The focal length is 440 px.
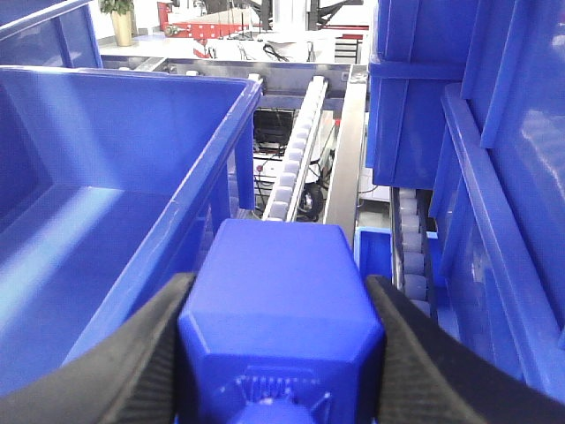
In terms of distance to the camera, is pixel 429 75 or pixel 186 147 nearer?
pixel 429 75

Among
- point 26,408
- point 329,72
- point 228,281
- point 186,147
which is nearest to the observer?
point 26,408

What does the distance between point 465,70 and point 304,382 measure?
441mm

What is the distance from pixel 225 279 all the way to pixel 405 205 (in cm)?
52.8

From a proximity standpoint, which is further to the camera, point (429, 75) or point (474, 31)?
point (429, 75)

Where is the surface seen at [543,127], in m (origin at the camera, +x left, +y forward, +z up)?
(-0.166, 0.281, 0.046)

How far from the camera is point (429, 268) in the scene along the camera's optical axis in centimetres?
49.9

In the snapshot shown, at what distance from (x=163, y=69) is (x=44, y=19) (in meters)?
0.290

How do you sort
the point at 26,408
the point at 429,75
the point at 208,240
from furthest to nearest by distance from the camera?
the point at 429,75 → the point at 208,240 → the point at 26,408

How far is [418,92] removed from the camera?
0.517m

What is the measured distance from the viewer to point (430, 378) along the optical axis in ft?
0.228

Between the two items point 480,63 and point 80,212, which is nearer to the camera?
point 480,63

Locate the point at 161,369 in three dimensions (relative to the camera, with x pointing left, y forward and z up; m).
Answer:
(0.023, 0.082, -0.032)

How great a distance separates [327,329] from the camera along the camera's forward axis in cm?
8.7

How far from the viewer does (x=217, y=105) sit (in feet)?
1.690

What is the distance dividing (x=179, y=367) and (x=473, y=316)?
35.1cm

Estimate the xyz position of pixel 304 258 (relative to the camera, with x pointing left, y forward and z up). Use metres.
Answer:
(-0.006, 0.117, -0.016)

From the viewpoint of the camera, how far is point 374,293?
107 millimetres

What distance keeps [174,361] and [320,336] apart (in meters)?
0.030

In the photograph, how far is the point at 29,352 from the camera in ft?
1.326

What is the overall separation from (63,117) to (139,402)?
577mm

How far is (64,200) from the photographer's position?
1.972 feet

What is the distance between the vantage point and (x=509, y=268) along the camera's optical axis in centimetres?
26.5
